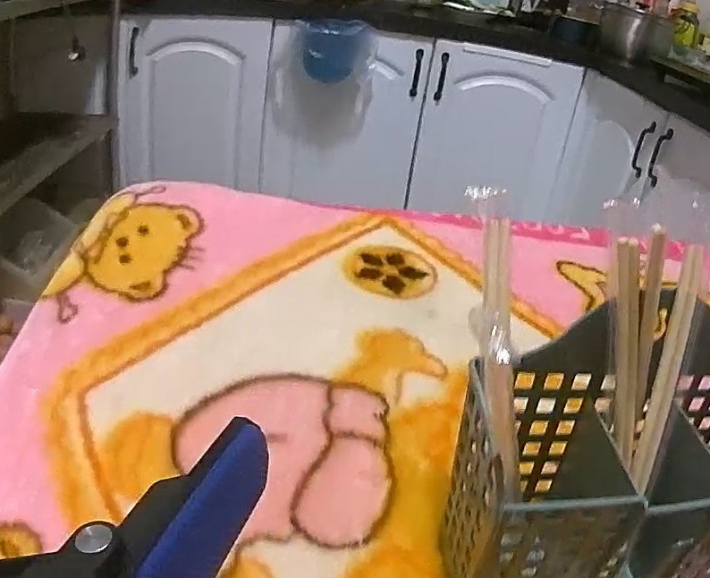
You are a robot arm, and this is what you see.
Between pixel (x=477, y=285) and pixel (x=491, y=447), the one lying at greater depth is pixel (x=477, y=285).
Pixel (x=613, y=260) appears at a camera distance of 21.7 centimeters.
The range from the camera to pixel (x=436, y=114) is 137.6 centimeters.
Along the camera's viewing axis, pixel (x=658, y=167) is 95.5 centimeters out.
